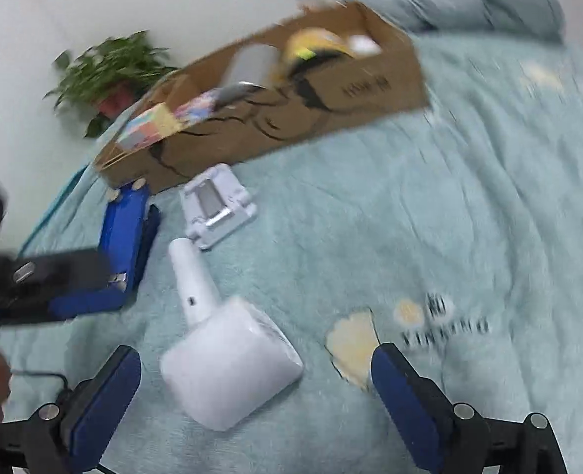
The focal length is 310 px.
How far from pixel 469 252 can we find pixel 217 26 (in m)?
1.075

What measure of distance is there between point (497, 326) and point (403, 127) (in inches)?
7.51

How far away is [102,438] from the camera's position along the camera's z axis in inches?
2.40

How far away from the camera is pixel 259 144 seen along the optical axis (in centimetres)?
30.4

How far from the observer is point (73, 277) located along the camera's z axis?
15.1 cm

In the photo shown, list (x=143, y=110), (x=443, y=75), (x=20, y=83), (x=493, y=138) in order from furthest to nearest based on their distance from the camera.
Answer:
(x=20, y=83), (x=143, y=110), (x=443, y=75), (x=493, y=138)

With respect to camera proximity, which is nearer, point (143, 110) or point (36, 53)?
point (143, 110)

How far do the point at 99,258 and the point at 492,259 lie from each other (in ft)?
0.782

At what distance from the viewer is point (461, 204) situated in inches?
6.98

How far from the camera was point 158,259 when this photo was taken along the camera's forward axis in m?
0.266

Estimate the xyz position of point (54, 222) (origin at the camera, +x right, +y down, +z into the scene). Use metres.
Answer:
(-0.446, -0.038, 0.454)

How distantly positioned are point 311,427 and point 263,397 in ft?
0.095

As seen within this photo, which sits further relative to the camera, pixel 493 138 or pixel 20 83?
pixel 20 83

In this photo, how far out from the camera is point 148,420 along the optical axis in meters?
0.161

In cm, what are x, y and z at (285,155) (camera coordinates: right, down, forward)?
(-0.5, -8.0, 29.5)

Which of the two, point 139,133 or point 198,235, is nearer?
point 198,235

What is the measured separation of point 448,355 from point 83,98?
1.206 m

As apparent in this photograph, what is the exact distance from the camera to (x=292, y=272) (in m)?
0.199

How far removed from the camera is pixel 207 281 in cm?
20.3

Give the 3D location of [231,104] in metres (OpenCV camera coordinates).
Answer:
(-0.058, -0.139, 0.291)

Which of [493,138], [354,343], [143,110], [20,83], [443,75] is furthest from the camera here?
[20,83]

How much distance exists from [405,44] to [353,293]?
22.5 cm

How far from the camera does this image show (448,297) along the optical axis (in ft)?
0.472
